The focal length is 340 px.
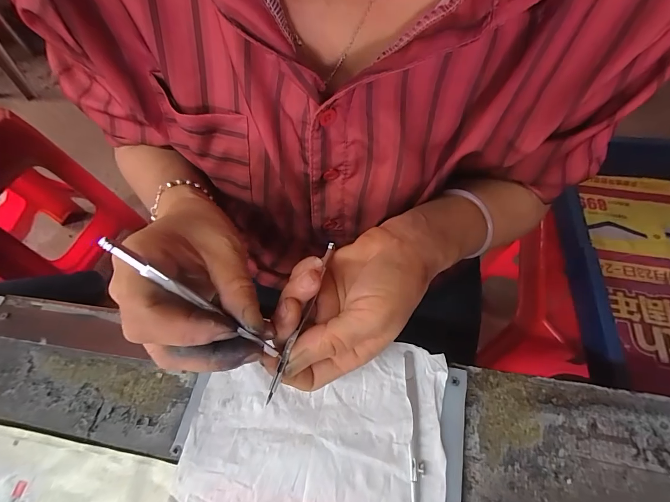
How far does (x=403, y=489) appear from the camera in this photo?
0.213m

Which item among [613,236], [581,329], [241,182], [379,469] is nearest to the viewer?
[379,469]

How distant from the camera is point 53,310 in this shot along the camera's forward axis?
0.306 meters

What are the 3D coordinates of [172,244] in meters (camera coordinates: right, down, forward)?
(-0.087, -0.004, 0.182)

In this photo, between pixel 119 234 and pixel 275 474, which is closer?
pixel 275 474

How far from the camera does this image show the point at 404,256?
0.217m

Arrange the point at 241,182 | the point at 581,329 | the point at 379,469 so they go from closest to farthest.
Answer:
the point at 379,469, the point at 241,182, the point at 581,329

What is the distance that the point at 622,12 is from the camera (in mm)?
171

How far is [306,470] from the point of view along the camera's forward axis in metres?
0.221

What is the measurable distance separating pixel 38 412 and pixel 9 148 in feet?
2.506

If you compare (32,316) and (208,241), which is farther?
(32,316)

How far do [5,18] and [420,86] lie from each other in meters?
2.664

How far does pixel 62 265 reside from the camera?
91.9cm

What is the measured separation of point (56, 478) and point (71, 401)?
2.02 inches

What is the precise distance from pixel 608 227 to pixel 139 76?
61.8 centimetres

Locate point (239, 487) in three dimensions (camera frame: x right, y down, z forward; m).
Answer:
(-0.063, 0.156, 0.224)

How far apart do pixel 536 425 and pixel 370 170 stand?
8.59 inches

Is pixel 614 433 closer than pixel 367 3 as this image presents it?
No

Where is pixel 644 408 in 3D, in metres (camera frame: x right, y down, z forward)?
(0.219, 0.111, 0.233)

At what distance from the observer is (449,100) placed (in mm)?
226

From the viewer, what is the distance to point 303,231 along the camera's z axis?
332mm

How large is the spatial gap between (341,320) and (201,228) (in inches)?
3.90

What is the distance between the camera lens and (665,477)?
211 millimetres
